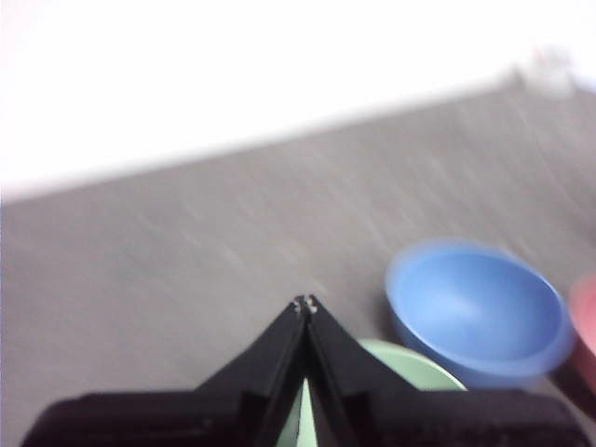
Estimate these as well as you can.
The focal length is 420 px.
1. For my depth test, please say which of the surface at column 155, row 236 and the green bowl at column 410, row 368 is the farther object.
surface at column 155, row 236
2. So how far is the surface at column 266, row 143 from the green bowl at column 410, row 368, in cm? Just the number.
60.9
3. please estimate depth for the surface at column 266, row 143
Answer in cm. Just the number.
85.7
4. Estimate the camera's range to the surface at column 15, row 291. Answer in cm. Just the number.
53.5
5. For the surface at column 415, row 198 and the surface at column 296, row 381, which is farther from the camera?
surface at column 415, row 198
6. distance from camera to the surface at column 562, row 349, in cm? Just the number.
34.0
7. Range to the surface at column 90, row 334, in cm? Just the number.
46.9
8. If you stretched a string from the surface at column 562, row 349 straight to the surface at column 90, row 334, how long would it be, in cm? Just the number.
46.1
